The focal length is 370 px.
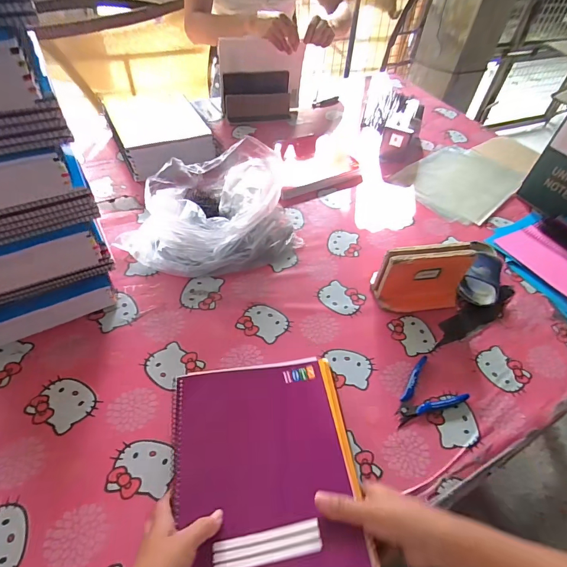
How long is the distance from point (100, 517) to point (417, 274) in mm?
587

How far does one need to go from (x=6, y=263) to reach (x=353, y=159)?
861 millimetres

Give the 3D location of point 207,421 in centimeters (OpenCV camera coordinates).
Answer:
(-9.8, 17.8, 47.1)

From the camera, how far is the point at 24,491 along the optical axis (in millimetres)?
451

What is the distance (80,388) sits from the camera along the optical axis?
543 millimetres

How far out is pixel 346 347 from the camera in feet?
2.03

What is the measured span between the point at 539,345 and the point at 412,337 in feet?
0.77

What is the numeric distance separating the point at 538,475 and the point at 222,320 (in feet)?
4.88

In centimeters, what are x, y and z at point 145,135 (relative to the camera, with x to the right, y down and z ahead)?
(-32.3, -34.6, 85.9)

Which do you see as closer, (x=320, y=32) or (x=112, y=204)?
(x=112, y=204)

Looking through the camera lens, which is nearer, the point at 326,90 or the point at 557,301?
the point at 557,301

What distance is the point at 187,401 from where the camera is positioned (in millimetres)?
483

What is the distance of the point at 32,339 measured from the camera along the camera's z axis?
1.941ft

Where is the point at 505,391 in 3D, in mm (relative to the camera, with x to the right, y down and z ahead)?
(361, 175, 589)

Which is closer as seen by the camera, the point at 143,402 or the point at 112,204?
the point at 143,402

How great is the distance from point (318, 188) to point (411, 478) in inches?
26.26

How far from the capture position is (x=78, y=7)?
4.712ft

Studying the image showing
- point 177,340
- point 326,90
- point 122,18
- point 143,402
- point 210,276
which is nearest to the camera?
point 143,402

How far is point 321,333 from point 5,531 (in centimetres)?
48.4

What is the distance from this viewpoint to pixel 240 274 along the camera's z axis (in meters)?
0.72

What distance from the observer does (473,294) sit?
2.378ft

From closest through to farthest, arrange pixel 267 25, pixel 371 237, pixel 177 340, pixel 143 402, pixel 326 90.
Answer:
pixel 143 402 → pixel 177 340 → pixel 371 237 → pixel 267 25 → pixel 326 90

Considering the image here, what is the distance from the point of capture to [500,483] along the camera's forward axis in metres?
1.42
